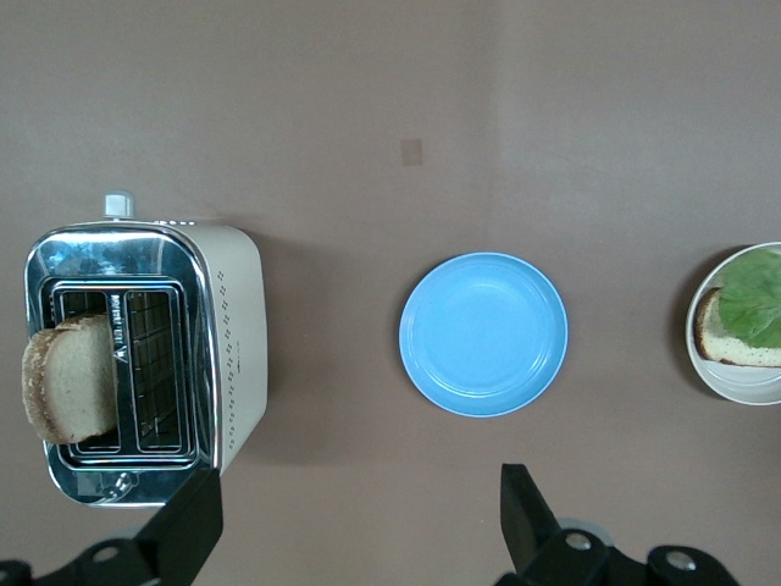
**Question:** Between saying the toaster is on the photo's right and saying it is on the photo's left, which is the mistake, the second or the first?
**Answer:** The first.

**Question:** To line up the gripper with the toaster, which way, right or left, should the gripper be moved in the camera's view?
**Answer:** Left.

